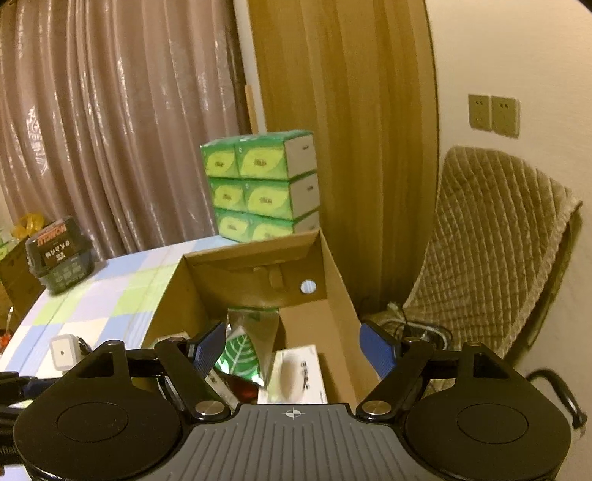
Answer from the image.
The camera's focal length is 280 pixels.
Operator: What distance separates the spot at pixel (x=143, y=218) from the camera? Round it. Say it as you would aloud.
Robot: one hundred forty-five centimetres
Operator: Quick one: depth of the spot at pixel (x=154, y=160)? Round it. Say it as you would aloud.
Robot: one hundred thirty-six centimetres
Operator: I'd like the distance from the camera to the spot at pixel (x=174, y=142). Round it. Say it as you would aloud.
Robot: one hundred thirty-four centimetres
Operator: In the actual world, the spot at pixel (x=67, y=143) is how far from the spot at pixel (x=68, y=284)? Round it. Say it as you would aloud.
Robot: one hundred eight centimetres
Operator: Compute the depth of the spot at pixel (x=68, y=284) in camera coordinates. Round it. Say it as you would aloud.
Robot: fifty-eight centimetres
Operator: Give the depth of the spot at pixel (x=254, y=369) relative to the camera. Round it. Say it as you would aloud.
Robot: twenty-eight centimetres
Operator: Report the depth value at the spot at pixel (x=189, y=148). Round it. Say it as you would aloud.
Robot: one hundred thirty-six centimetres
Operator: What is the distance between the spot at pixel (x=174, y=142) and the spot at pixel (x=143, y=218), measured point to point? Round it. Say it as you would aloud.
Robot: forty-seven centimetres
